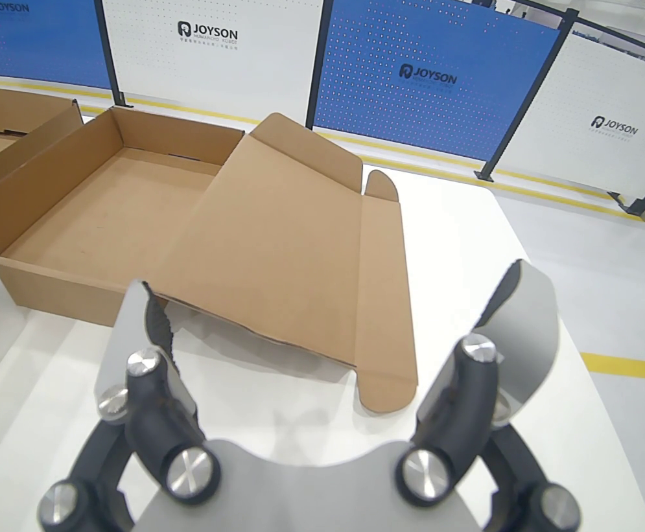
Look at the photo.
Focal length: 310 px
* **depth of point [456, 306] (feet):** 1.3
* **which farther point [120, 39] or point [136, 392]:** point [120, 39]
* **depth at point [175, 58] (feet):** 6.9
